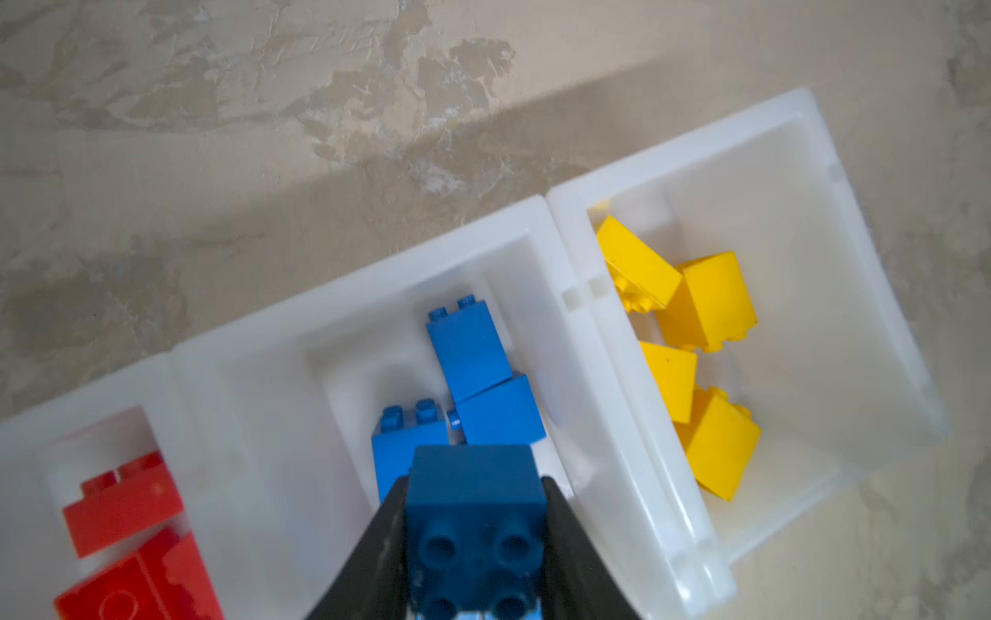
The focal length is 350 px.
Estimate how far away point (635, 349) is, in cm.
11.7
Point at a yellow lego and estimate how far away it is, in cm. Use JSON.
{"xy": [720, 435], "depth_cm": 16.9}
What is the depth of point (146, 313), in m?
0.166
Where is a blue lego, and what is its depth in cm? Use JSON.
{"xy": [476, 369], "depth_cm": 17.0}
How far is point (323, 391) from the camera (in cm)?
16.8
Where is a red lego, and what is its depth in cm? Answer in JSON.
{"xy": [118, 509], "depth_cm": 13.0}
